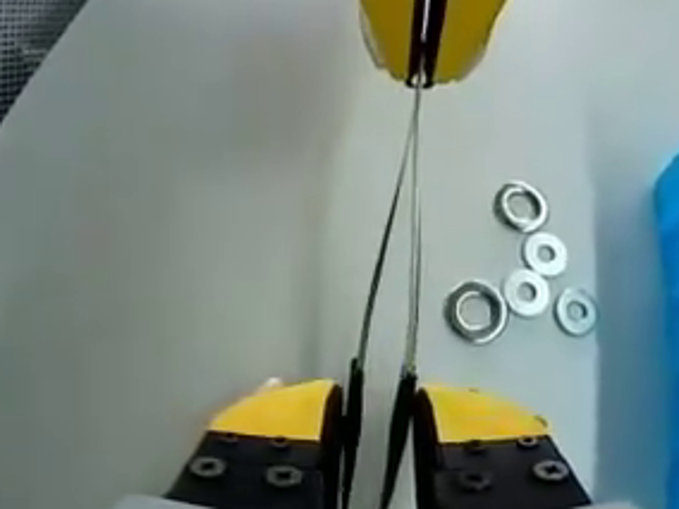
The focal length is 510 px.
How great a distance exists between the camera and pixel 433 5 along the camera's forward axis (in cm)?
9.9

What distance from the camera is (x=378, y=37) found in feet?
0.334

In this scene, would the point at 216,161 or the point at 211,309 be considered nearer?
the point at 211,309

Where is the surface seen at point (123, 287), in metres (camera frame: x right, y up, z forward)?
(-0.067, -0.013, 0.148)

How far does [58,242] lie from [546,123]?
0.608 feet

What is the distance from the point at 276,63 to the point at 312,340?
11.0cm

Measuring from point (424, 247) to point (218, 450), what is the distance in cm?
9.4

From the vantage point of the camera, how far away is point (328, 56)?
0.191m

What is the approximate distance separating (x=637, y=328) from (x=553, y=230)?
0.046m

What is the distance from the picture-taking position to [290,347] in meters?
0.144

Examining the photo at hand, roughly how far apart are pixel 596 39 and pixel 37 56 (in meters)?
0.284

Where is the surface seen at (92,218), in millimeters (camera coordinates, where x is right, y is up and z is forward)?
(-84, 9, 157)

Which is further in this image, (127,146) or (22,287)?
(127,146)

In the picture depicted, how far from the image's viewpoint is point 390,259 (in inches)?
6.15

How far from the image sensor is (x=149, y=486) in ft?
0.408

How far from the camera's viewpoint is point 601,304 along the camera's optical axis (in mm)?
151

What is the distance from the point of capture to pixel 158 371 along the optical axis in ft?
0.455

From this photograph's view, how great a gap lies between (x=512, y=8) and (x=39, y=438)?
0.855 feet

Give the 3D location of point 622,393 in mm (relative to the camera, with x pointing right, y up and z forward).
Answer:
(87, -48, 138)

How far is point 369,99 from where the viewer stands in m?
0.182
